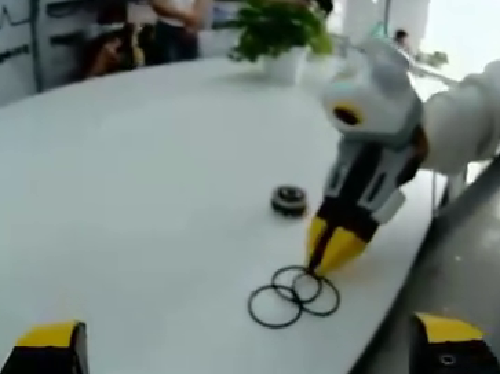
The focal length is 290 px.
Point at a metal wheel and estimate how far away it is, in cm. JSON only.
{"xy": [288, 202], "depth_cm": 32.0}
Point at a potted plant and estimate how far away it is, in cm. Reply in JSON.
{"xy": [274, 29], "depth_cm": 80.3}
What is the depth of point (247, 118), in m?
0.593
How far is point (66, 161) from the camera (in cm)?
41.8
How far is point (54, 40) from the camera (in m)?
1.844
